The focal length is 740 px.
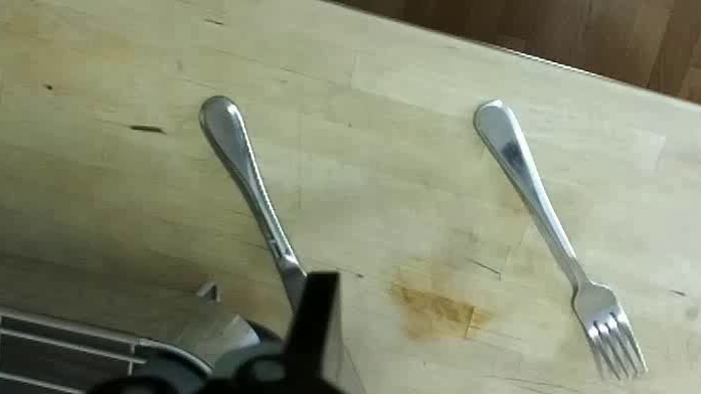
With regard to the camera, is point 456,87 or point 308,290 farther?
point 456,87

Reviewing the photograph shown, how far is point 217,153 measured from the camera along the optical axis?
478 mm

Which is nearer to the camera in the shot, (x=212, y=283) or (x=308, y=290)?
(x=308, y=290)

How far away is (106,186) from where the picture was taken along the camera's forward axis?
496 mm

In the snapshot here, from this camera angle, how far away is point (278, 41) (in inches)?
18.07

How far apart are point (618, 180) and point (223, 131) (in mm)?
248

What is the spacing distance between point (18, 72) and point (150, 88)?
8.6cm

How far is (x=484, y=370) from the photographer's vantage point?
0.486 metres

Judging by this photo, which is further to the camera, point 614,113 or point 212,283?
point 212,283

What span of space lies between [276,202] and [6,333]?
0.184m

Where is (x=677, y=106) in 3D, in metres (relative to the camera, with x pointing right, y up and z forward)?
(0.196, 0.055, 0.433)

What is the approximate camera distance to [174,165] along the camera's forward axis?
19.13 inches

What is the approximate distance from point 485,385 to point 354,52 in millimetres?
235

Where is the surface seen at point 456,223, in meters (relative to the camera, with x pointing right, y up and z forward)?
(0.068, -0.017, 0.468)

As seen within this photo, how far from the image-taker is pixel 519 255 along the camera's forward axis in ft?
1.529

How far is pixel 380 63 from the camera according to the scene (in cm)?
45.3

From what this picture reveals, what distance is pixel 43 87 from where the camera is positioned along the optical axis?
0.487 metres

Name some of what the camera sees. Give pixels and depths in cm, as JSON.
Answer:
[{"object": "pale table", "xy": [81, 166], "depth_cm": 49.5}, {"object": "knife", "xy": [255, 188], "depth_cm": 47.7}, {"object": "fork", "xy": [555, 239], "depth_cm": 46.0}]
